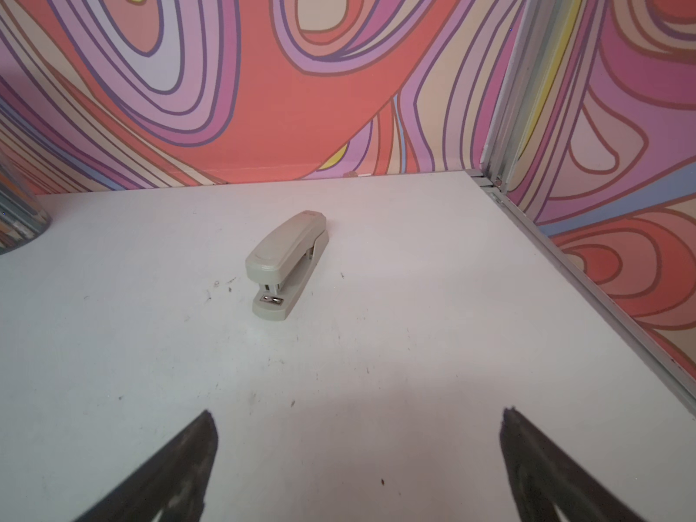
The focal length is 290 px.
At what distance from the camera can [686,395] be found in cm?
19.7

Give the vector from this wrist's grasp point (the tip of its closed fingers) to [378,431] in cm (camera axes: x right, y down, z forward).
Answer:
(1.2, 4.3, 7.6)

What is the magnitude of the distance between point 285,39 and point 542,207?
37.1cm

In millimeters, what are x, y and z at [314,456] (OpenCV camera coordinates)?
(-18, 101, 162)

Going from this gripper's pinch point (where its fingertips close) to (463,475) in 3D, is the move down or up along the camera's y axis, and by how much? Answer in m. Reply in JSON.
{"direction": "down", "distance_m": 0.057}

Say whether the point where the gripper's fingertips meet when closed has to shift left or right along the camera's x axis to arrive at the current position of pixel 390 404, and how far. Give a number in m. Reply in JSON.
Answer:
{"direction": "right", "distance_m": 0.021}

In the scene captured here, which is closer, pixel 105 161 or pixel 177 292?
pixel 177 292

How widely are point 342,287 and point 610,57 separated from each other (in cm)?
33.1

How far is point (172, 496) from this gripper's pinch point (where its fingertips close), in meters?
0.054

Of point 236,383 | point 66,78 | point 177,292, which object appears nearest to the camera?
point 236,383

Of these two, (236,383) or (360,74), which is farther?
(360,74)

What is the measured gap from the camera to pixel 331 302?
0.247 m

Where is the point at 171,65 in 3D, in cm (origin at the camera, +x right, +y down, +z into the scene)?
(-20.5, -21.3, 35.5)

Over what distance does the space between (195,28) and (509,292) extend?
1.389 feet

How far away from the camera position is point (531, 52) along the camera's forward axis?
36.7 cm

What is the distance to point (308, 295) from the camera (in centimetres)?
25.4

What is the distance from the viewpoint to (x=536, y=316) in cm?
23.7

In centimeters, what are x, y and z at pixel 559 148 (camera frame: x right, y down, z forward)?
(25.0, -12.3, 33.1)

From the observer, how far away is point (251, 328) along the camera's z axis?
0.229m

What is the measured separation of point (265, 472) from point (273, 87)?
0.382m

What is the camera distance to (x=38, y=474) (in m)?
0.161

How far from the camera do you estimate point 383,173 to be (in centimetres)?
46.2

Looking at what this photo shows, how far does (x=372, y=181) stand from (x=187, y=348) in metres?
0.291

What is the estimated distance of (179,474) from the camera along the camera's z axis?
0.257ft

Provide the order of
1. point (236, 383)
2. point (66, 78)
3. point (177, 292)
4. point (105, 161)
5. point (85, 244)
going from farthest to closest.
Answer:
point (105, 161) > point (66, 78) > point (85, 244) > point (177, 292) > point (236, 383)

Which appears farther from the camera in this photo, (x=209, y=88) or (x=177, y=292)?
(x=209, y=88)

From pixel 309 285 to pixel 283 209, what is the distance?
0.129 m
